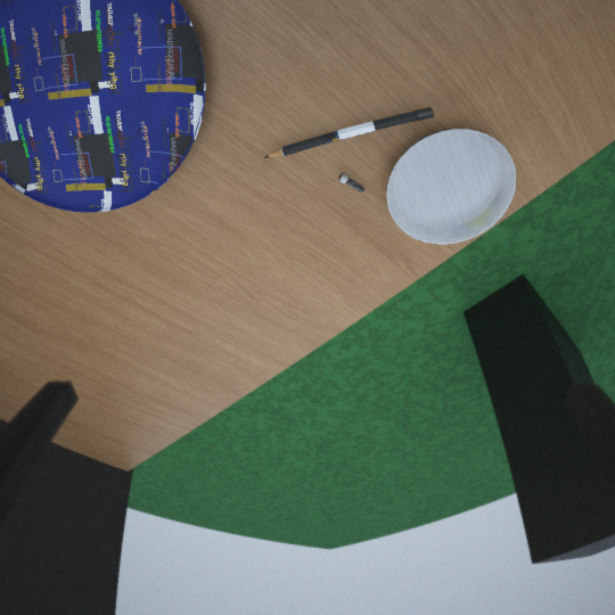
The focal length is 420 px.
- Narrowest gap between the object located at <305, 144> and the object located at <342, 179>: 3 centimetres
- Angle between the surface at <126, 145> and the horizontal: 0°
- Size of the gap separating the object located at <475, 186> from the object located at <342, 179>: 2 centimetres
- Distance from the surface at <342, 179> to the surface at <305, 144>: 4 centimetres
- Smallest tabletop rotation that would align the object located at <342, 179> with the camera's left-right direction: 34°
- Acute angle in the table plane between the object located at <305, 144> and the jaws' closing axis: 15°
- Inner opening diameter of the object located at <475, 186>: 12 centimetres
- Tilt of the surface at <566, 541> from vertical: 0°
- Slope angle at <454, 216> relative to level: 0°
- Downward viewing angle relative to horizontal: 43°
